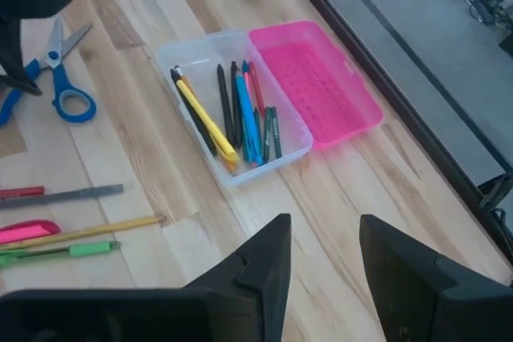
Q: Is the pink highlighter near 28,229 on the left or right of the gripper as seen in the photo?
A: left
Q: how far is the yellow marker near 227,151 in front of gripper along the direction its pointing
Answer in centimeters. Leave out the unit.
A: 27.3
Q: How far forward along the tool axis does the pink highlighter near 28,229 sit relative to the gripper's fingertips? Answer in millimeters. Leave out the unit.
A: 164
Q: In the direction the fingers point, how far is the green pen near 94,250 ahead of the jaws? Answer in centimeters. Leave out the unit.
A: 16.8
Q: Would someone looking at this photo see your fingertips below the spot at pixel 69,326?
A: no
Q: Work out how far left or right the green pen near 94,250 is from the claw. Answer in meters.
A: left by 0.216
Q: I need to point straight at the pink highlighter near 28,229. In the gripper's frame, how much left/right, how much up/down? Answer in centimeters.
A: left by 27.2; down by 10.1
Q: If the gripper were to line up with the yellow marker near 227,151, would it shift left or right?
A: left
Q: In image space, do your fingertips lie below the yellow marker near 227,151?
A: yes
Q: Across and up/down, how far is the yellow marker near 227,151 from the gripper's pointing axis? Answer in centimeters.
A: left by 9.7; down by 5.4
